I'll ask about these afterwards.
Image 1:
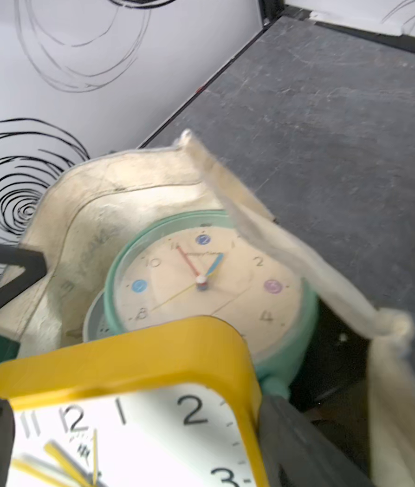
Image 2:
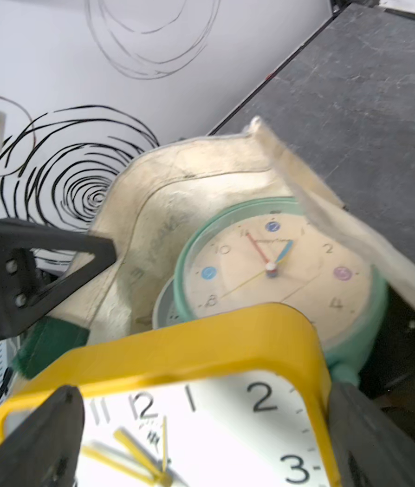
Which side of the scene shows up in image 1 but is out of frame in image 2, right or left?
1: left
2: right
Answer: 2
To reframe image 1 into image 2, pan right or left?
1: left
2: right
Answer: 1
